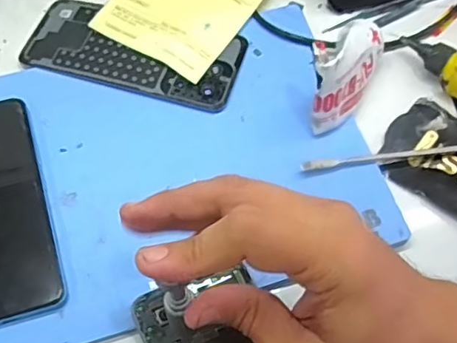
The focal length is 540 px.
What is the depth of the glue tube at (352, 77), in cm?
38.8
